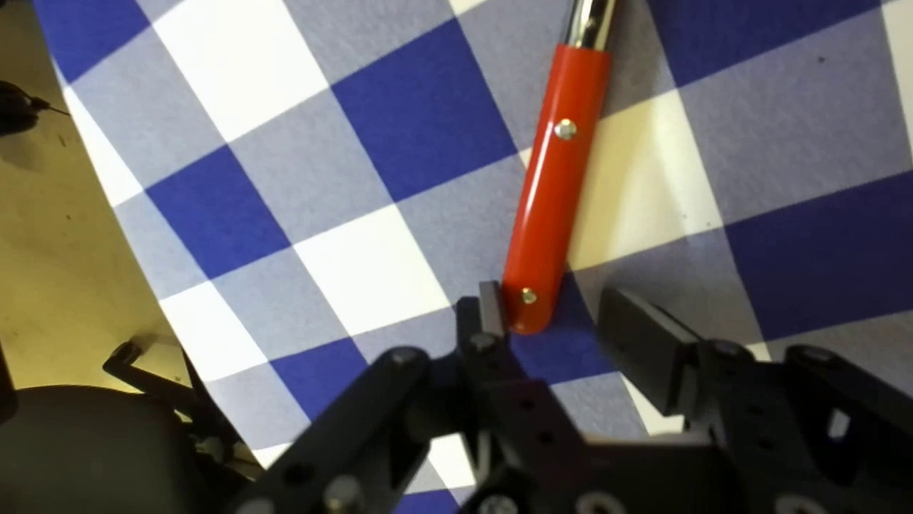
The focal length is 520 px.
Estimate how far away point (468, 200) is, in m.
0.167
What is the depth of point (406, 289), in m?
0.189
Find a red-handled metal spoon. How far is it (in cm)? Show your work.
Location: (557, 178)
Edge pixels: (529, 158), (585, 171)
Span in pixels = √((585 - 529)² + (171 - 158)²) = 57 px
Actual span ≈ 1.6 cm
Depth = focal length × actual span / span in pixels = 520 × 1.6 / 57 = 14.6 cm
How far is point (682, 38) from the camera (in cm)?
13.4
